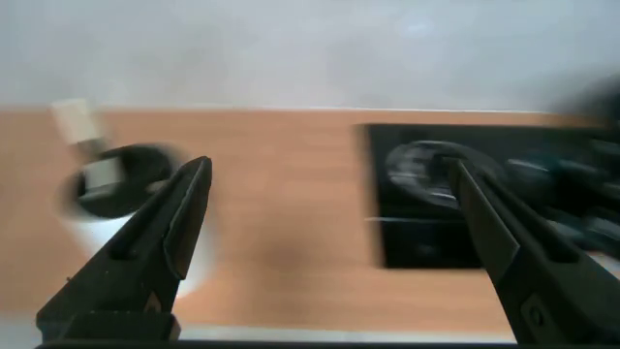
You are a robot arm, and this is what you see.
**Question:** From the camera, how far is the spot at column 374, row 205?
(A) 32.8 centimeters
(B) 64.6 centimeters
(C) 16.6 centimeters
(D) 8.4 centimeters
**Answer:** (B)

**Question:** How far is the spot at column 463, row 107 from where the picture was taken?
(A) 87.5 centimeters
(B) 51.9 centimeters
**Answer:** (A)

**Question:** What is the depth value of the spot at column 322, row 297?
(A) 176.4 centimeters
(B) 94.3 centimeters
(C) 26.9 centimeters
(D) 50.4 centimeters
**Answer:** (D)

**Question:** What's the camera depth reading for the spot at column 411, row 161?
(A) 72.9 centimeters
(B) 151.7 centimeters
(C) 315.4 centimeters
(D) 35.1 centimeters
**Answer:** (A)

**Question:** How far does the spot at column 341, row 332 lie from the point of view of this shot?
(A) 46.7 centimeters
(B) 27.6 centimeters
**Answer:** (A)

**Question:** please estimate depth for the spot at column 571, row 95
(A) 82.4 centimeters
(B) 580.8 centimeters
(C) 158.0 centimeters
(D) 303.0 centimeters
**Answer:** (A)

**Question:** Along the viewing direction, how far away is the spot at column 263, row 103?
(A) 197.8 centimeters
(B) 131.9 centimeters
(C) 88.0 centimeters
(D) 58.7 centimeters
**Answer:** (C)

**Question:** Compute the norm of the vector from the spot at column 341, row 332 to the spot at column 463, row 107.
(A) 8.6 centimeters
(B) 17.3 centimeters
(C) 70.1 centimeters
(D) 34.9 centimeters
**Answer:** (C)

